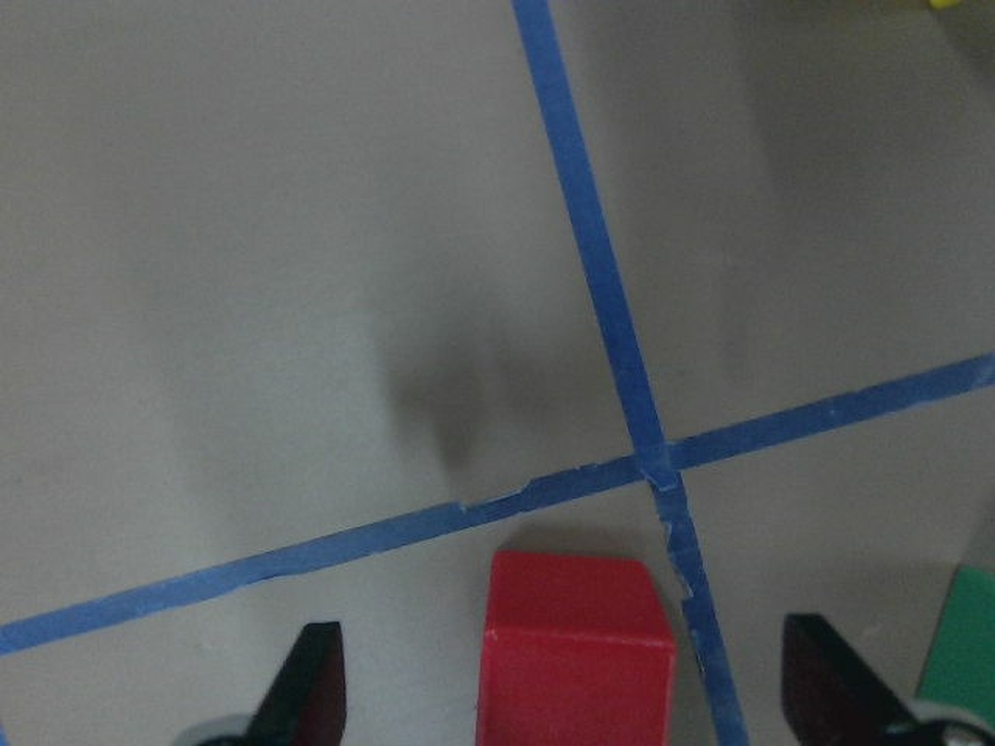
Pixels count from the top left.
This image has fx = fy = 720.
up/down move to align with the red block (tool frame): Down 3 mm.
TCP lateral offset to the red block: Right 5 mm.
